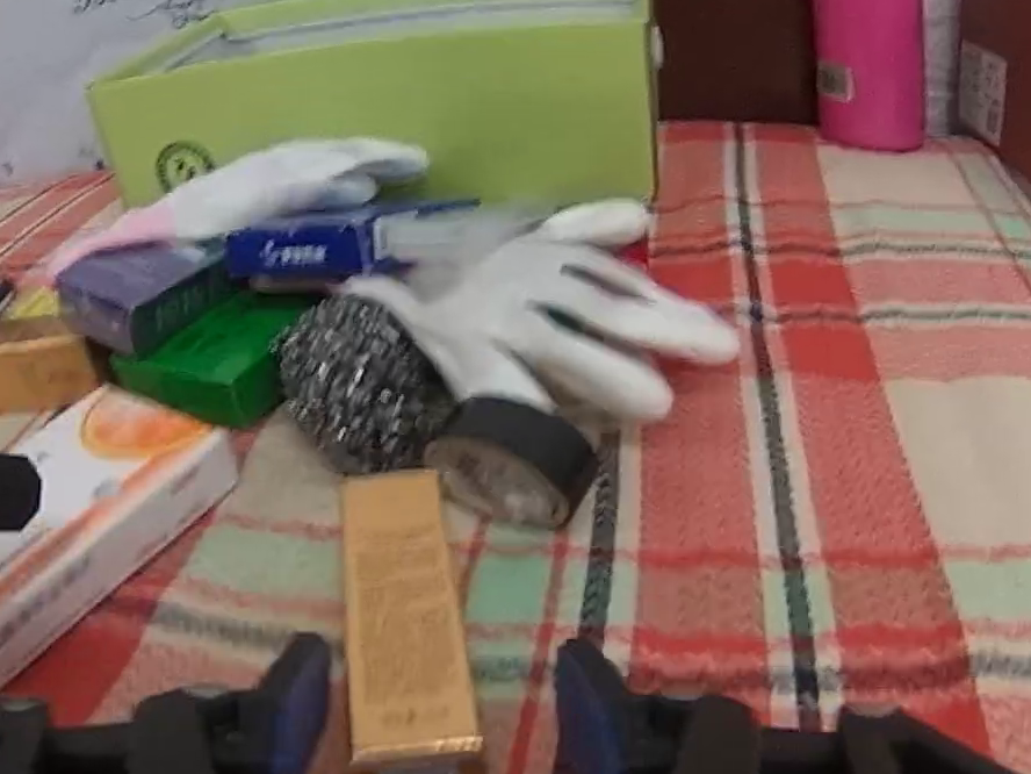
**Before I do anything, I need to know how wide the tape roll at (504, 459) is.**
Around 4.2 cm

**How far into the scene is the brown box at (420, 768), counting from the camera?**
Around 14.7 cm

**I want to know how far the tape roll at (504, 459) is from the camera.**
Around 22.5 cm

